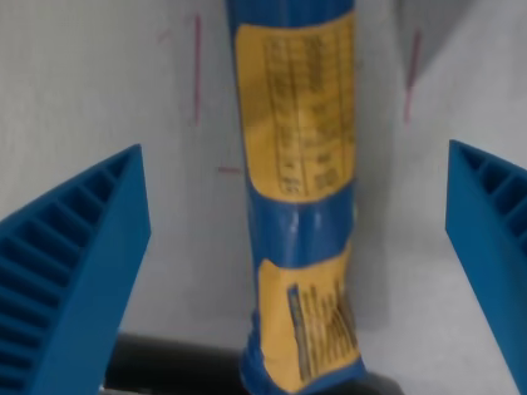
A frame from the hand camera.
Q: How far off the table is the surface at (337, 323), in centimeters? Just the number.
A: 2.9
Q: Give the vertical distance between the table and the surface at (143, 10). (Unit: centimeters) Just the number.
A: 0.0
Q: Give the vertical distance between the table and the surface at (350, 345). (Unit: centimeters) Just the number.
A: 2.3
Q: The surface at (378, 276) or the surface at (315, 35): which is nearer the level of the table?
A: surface at (378, 276)
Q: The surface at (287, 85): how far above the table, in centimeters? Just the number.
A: 3.6
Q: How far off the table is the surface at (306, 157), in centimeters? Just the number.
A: 3.6
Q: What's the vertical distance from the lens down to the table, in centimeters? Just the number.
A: 22.1
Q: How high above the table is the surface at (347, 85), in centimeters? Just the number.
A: 3.0
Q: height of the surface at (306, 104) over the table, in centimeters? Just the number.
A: 3.6
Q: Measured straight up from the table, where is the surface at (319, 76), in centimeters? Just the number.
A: 3.6
